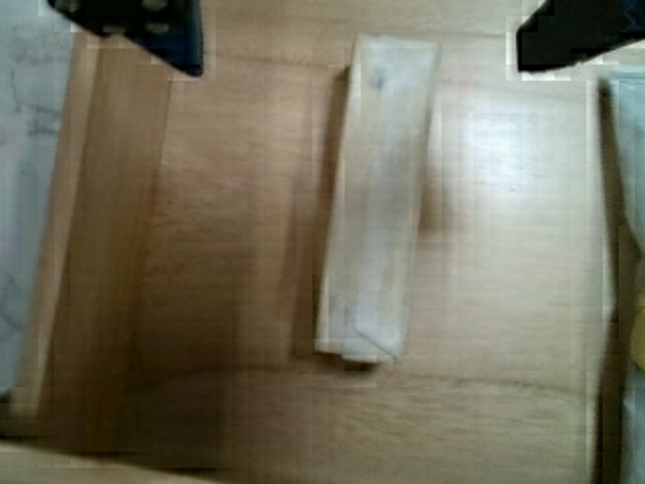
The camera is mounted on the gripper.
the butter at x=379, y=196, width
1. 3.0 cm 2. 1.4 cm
1.
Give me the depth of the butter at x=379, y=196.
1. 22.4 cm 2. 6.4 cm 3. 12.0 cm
1.
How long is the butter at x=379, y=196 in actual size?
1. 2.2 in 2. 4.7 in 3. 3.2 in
2.
